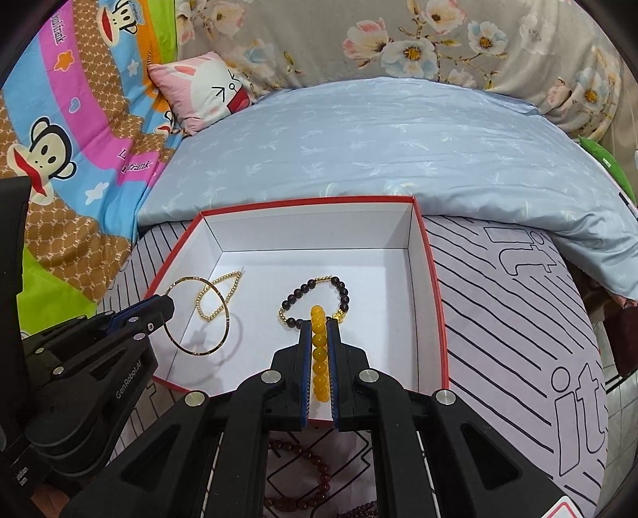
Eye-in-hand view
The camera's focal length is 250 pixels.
far object the surface at column 429, row 182 vs the surface at column 165, row 399	the surface at column 429, row 182
lens-to-surface at column 412, row 348 distance	17.9 cm
est. distance the surface at column 429, row 182 to the surface at column 199, row 282	29.2 cm
the surface at column 199, row 282 or the surface at column 180, row 407 farther away	the surface at column 199, row 282
camera-to-surface at column 404, row 213 distance	21.7 cm
